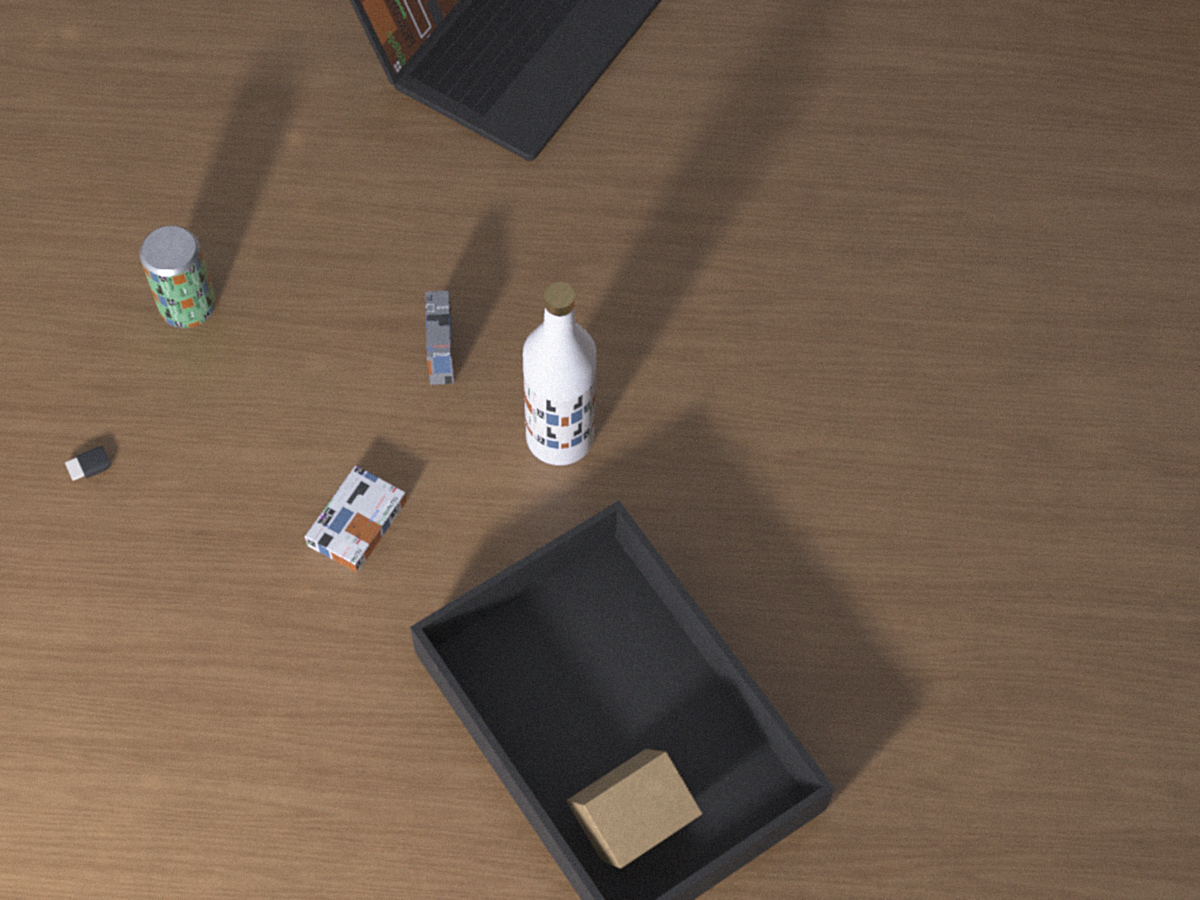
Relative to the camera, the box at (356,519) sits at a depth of 2.12 m.
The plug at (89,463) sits 2.16 m from the camera.
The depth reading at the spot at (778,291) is 2.29 m.
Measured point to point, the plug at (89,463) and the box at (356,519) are 0.31 m apart.
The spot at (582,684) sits 2.07 m from the camera.
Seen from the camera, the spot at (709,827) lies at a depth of 2.00 m.
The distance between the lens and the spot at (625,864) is 1.91 m.
